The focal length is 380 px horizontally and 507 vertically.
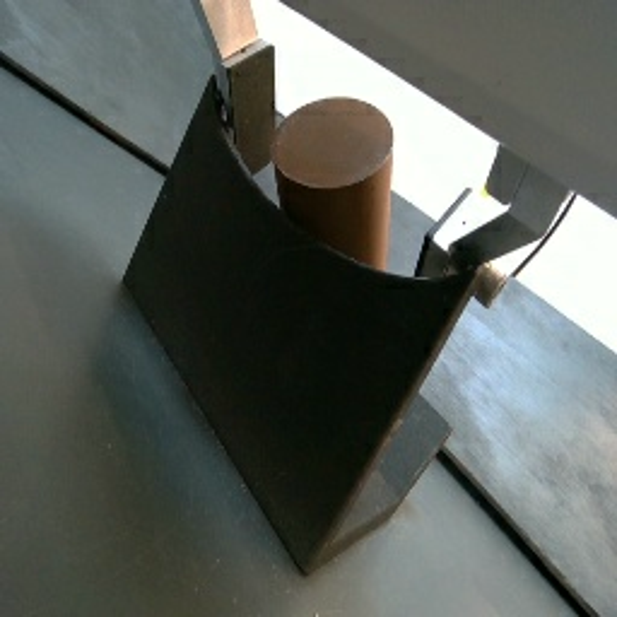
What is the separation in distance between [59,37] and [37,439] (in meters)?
0.364

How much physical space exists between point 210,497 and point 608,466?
329 millimetres

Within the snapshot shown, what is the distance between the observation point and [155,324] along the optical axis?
5.81 inches

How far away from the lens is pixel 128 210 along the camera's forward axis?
0.798 feet

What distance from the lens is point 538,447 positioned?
11.71 inches

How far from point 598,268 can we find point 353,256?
1.349ft

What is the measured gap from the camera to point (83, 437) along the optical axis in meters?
0.087

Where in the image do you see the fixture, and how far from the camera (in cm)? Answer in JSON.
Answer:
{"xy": [278, 338], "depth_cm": 11.7}

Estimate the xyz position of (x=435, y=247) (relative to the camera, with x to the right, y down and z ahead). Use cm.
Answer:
(3.6, -1.3, 10.1)

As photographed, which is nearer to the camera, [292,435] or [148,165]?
[292,435]

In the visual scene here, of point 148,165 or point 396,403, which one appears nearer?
point 396,403

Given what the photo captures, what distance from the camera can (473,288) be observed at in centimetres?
9.1

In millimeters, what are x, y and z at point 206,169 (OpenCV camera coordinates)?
(-37, -41, 145)

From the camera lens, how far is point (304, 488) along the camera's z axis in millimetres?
105

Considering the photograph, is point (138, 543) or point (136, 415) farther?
point (136, 415)

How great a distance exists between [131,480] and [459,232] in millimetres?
94

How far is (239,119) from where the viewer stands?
14.4 centimetres

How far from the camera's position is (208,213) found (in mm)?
141
